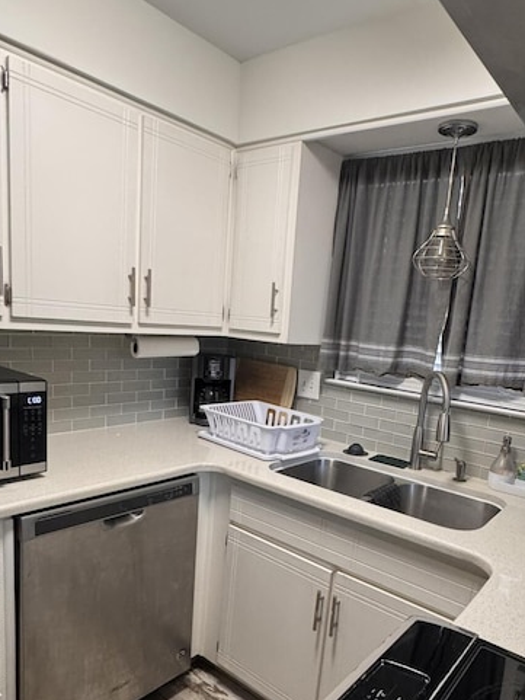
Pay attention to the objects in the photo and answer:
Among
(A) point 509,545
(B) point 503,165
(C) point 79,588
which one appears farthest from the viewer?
(B) point 503,165

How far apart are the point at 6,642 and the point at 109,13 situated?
2022 millimetres

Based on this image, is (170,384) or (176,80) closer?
(176,80)

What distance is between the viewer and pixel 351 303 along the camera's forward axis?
2.29 metres

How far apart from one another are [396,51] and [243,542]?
1832mm

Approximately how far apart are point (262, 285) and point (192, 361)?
633 millimetres

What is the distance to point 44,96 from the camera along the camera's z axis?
69.1 inches

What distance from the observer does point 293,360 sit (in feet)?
8.09

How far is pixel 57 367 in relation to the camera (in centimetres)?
213

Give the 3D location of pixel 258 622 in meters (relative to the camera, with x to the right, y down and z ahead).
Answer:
(-0.01, 1.04, 1.83)

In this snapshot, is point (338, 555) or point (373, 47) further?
point (373, 47)

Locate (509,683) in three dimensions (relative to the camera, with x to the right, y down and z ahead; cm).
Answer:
(42, 56, 76)

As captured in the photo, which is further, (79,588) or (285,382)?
(285,382)

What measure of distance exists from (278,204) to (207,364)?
0.80 metres

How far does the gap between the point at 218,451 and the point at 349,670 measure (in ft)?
3.05

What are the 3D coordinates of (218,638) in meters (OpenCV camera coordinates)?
(-0.17, 1.19, 1.98)

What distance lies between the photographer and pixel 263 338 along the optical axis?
224 cm

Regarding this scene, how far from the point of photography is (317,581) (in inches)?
64.6

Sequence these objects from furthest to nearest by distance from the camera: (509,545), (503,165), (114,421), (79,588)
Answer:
(114,421)
(503,165)
(79,588)
(509,545)

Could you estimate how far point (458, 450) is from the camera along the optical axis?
1.93 metres

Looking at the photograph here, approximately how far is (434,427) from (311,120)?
1299mm

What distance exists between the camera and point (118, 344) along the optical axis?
7.59ft

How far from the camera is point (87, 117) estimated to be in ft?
6.09
